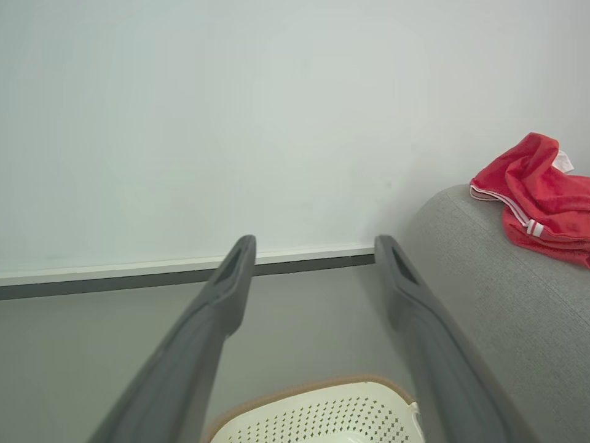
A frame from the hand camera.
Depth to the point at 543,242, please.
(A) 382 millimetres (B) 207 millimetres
A

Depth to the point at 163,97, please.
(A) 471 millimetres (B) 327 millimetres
A

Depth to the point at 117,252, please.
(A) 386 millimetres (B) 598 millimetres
B

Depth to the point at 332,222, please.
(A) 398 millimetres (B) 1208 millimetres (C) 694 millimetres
C

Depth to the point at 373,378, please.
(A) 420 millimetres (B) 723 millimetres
A

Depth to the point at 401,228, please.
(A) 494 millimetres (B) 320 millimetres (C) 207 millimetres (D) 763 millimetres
D

